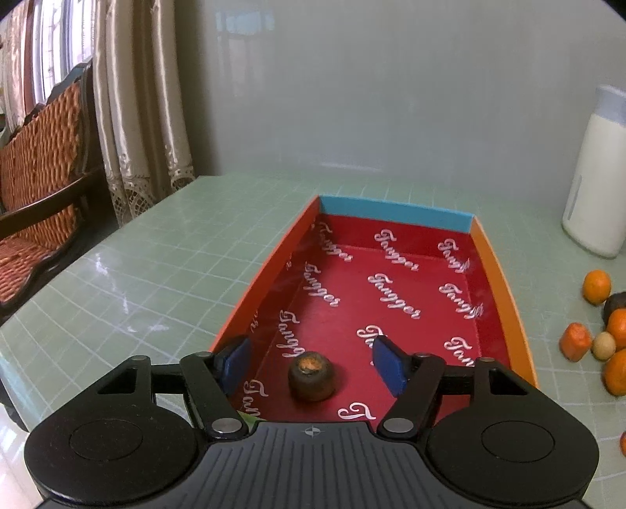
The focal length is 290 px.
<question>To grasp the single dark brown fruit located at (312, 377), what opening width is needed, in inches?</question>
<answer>~1.1 inches.</answer>
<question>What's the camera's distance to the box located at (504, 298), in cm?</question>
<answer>~16.9 centimeters.</answer>
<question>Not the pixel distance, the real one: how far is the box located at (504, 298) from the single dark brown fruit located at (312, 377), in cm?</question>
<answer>~13.9 centimeters.</answer>
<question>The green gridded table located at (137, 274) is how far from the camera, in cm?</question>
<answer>~28.6 centimeters.</answer>
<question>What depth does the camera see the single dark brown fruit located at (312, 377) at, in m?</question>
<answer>~0.159 meters.</answer>
